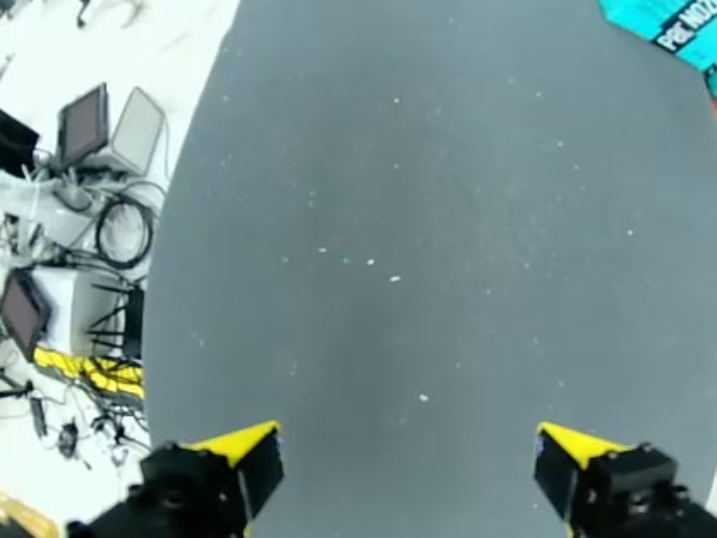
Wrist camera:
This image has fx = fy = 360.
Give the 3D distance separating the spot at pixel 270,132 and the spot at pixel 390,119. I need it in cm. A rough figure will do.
Estimated: 11 cm.
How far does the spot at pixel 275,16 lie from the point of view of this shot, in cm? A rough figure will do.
Estimated at 32 cm.
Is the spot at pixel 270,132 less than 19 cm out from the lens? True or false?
false
